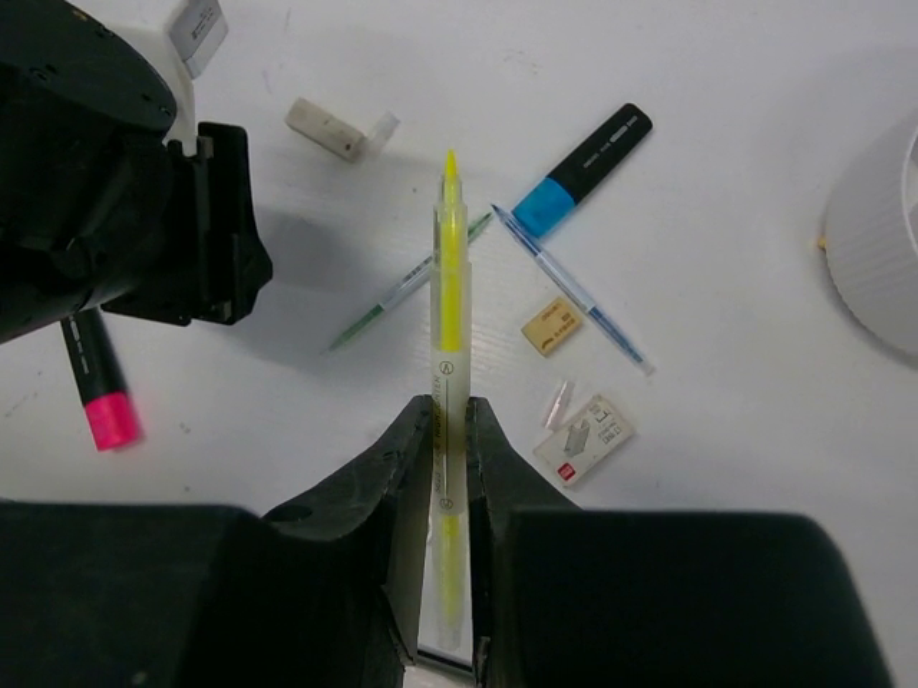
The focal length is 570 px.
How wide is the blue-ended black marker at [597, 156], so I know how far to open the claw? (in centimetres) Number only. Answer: 2.6
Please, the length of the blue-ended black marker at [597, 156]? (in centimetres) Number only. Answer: 10.5
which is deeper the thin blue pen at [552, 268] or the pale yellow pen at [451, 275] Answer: thin blue pen
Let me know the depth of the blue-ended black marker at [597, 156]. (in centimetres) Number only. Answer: 35.2
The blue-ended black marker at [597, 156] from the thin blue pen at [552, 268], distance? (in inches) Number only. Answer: 3.0
